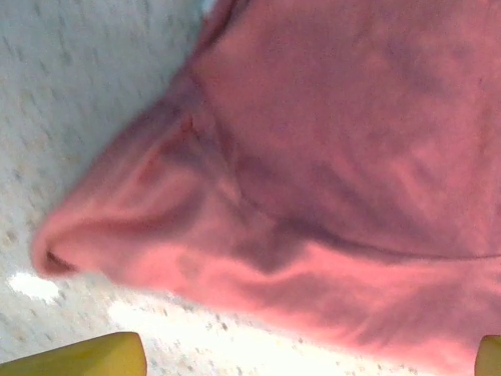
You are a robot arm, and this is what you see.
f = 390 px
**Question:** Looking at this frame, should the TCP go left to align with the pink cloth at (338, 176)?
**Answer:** No.

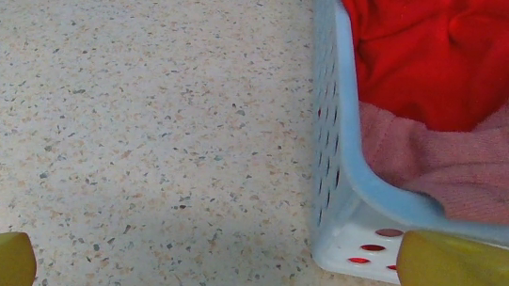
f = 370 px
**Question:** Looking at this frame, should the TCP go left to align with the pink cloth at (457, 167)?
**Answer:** No.

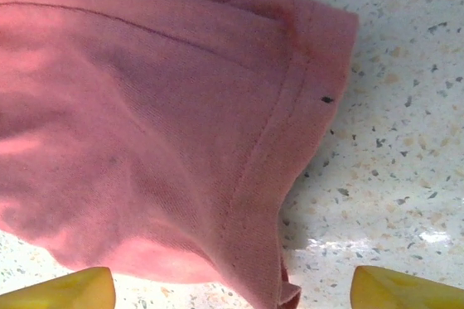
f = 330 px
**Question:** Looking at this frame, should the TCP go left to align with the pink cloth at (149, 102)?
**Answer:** Yes.

